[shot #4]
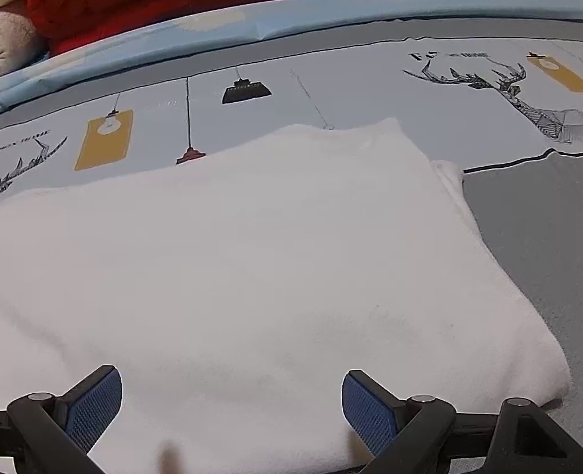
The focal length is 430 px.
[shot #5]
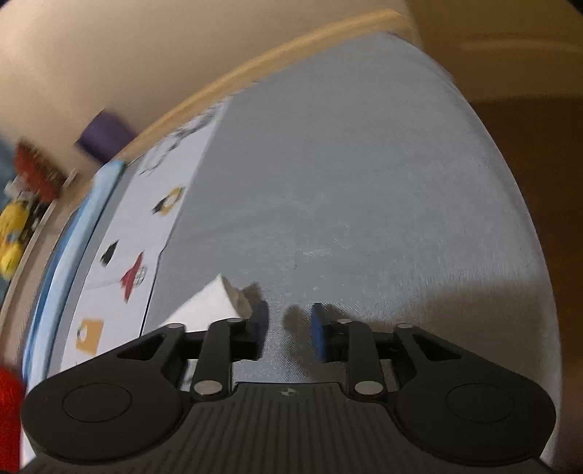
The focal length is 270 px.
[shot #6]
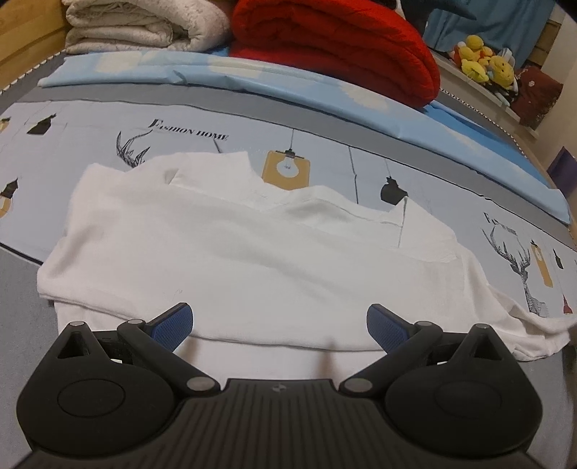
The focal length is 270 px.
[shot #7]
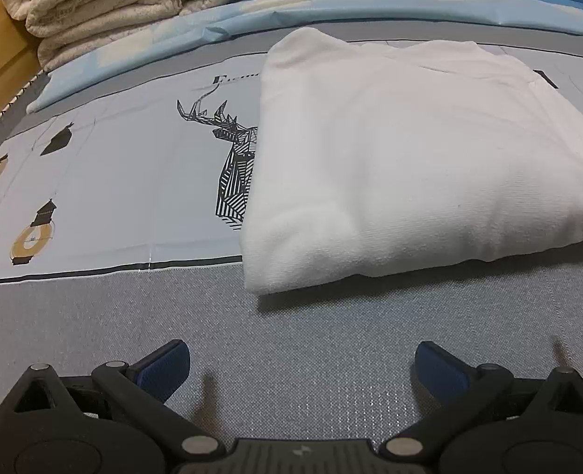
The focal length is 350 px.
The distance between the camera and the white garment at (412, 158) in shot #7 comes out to 16.4 centimeters.
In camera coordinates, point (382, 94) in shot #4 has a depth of 45.1 centimeters.
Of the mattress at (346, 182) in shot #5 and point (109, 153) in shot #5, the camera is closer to the mattress at (346, 182) in shot #5.
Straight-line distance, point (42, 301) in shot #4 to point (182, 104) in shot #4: 30.6 centimeters.
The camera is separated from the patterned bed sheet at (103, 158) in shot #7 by 32.8 centimeters.
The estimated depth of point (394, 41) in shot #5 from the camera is 32.7 centimeters.
